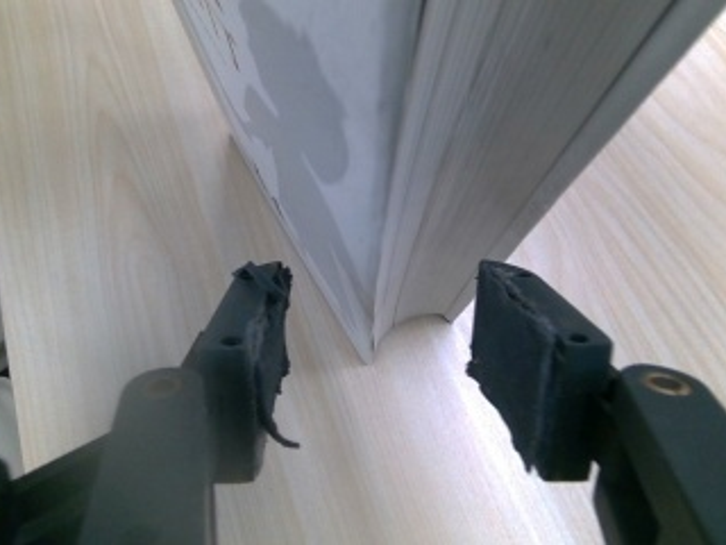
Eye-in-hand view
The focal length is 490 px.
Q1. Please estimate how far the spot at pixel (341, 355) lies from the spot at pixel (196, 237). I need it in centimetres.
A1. about 9.4 cm

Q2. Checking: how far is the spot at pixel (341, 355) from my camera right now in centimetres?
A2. about 22.7 cm

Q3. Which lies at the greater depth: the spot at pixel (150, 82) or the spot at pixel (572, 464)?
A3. the spot at pixel (150, 82)

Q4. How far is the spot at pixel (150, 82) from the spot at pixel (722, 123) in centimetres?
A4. about 31.2 cm

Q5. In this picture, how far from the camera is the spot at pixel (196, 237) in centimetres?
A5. about 24.5 cm

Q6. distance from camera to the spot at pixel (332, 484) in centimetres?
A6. about 20.9 cm

